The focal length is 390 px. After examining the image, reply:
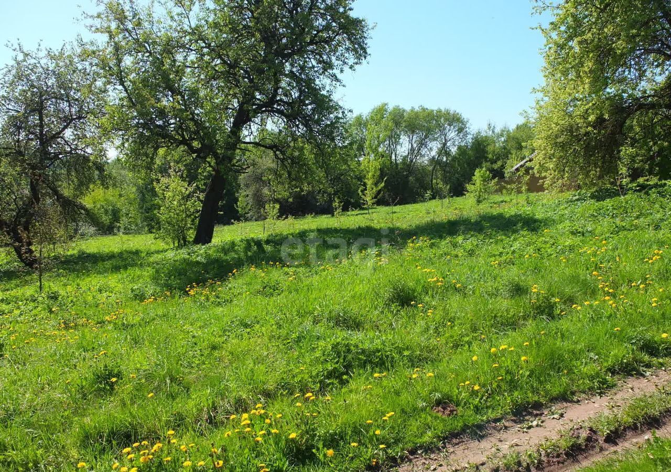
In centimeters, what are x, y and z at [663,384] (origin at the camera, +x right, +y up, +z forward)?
(325, -147, 391)

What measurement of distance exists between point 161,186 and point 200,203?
154 cm

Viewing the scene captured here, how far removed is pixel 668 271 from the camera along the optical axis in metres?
6.32

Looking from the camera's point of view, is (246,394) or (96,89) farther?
(96,89)

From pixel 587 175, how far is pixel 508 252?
28.3ft

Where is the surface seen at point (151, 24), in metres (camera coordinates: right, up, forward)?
(-6.75, 7.75, 14.49)

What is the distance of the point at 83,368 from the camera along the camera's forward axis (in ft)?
16.5

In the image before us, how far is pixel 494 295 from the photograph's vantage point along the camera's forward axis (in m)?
6.36

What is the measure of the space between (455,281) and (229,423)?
4.54 meters

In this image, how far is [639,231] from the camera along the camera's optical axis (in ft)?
28.0

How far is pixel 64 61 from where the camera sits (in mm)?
17250

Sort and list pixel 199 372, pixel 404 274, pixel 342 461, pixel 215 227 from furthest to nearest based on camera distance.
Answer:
pixel 215 227, pixel 404 274, pixel 199 372, pixel 342 461

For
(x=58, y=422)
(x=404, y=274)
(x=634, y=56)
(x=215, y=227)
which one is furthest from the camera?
(x=215, y=227)

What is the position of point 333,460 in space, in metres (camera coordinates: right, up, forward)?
(-0.02, -1.88, 3.30)

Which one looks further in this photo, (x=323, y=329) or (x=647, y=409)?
(x=323, y=329)

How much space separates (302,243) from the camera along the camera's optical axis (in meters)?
12.5

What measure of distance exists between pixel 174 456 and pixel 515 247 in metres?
7.93

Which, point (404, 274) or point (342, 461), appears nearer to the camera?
point (342, 461)

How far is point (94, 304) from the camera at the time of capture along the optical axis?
28.0 ft

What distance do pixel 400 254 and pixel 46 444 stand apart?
7.44 metres

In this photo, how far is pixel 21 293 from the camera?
10.3 meters

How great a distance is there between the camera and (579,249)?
25.9ft

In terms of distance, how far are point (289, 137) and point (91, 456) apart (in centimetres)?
1437
